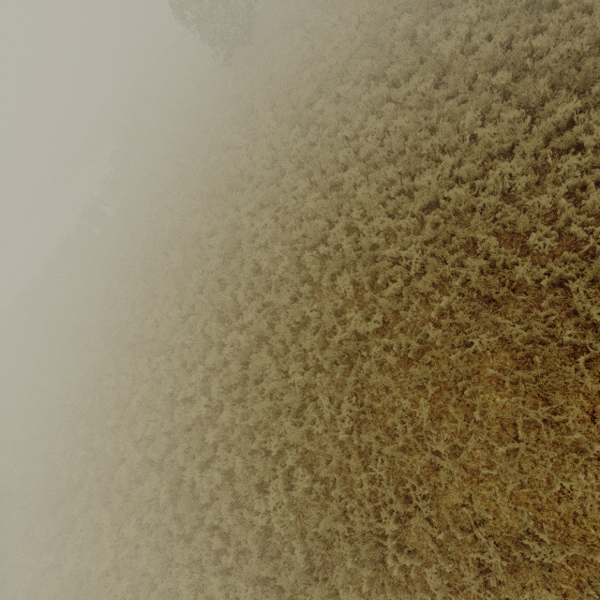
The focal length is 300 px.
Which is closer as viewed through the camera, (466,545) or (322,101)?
(466,545)

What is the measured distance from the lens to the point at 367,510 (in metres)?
6.45

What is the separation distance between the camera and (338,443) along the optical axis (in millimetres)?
7250

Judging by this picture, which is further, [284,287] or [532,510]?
[284,287]

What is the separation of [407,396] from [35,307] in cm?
3430

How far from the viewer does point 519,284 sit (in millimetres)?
6297

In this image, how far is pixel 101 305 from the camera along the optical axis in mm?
19125

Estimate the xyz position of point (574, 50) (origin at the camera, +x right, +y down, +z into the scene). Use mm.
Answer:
(6552, -5970, 7168)

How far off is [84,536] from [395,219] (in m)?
15.9

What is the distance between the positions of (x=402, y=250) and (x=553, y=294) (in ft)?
10.7

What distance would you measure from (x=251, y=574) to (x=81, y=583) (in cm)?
841

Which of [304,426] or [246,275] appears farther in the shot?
[246,275]

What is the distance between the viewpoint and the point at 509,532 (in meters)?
5.09

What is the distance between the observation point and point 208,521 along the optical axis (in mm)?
8367

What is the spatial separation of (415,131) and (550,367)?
7.36 m

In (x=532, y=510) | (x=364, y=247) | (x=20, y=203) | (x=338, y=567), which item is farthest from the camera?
(x=20, y=203)

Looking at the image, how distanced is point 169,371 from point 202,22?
2074 cm

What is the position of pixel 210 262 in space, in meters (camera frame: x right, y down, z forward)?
(-3.84, -1.59, 12.87)

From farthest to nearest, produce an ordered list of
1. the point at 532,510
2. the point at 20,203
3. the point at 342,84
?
1. the point at 20,203
2. the point at 342,84
3. the point at 532,510

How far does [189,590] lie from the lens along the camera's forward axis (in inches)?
305

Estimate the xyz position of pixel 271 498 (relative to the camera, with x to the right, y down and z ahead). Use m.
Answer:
(-0.70, 4.85, 7.33)

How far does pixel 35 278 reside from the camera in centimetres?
2930

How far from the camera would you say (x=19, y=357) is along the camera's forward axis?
85.0ft
